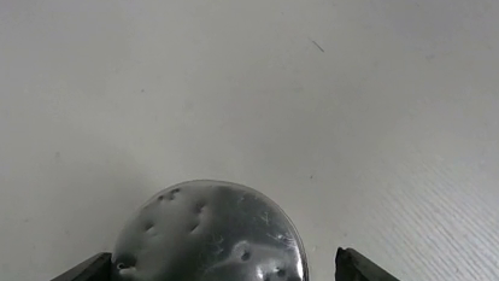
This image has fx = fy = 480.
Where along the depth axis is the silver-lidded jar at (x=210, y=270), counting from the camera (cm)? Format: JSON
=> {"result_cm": 13.2}
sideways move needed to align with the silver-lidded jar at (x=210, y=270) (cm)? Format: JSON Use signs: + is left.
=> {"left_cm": 0.4}
